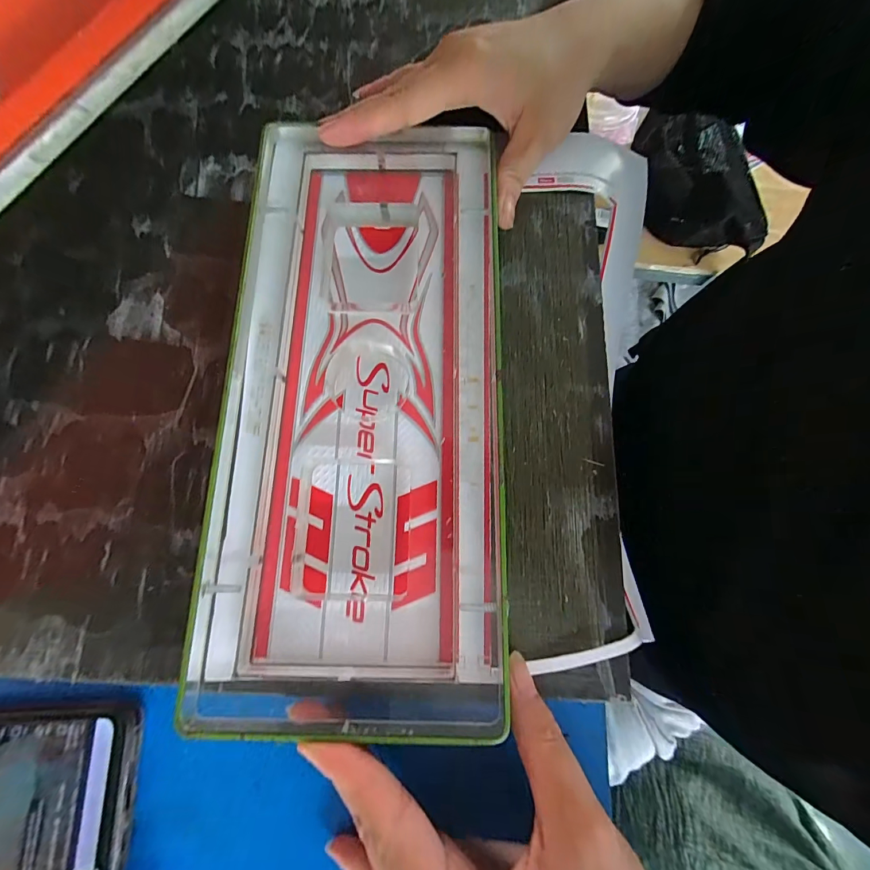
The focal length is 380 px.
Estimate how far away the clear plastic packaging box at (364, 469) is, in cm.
19.9
